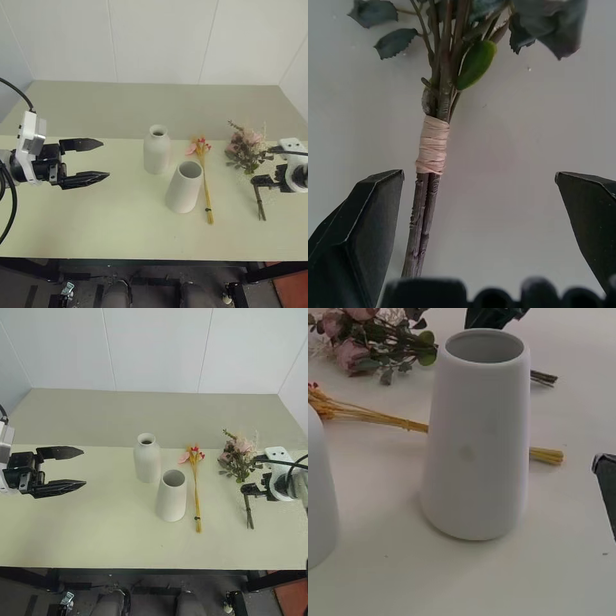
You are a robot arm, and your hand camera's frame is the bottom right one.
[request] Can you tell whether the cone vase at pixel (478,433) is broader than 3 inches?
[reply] No
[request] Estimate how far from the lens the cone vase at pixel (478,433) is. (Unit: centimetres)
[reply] Around 27.5 centimetres
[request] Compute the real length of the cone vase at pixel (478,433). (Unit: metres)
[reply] Around 0.148 metres
